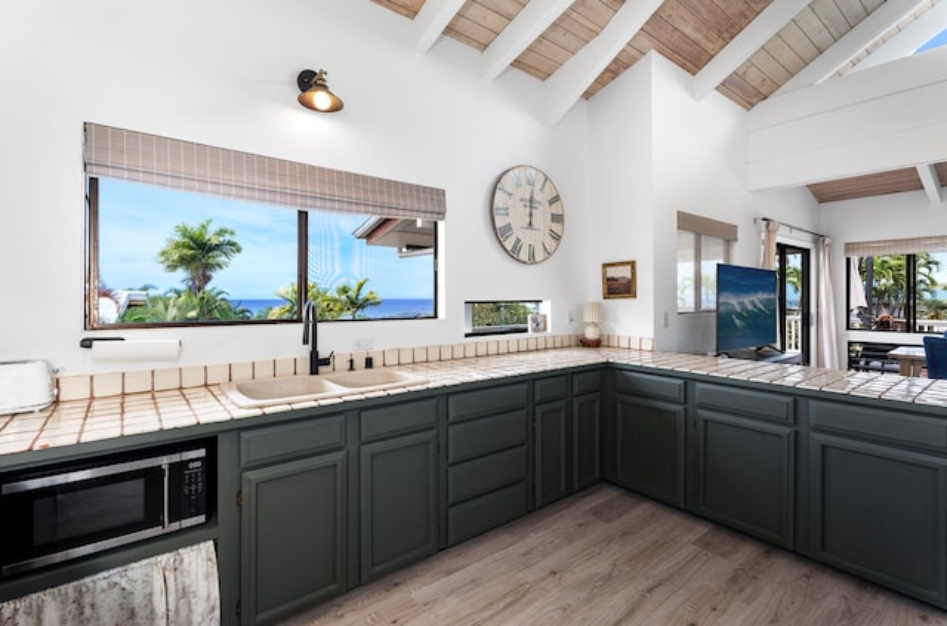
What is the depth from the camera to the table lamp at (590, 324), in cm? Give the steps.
Edge pixels: (590, 302), (590, 347)
Physical size across the view ≈ 36.9 cm
Apparent size = 347 - 302 = 45 px
Focal length ≈ 450 px
Distance from the camera = focal length · physical size / apparent size = 450 · 36.9 / 45 = 369.0 cm
